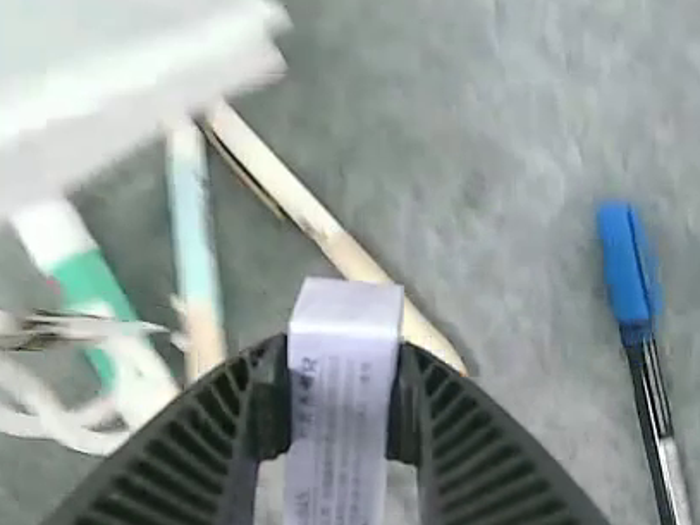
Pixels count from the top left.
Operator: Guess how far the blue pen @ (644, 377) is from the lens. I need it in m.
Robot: 0.265 meters
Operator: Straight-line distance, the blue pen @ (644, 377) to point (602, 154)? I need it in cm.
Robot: 8.1 centimeters
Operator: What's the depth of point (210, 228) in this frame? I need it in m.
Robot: 0.282 meters
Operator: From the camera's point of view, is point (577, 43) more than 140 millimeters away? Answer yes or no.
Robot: yes
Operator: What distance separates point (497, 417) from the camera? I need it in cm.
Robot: 10.9 centimeters
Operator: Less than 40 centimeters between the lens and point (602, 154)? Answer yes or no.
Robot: yes
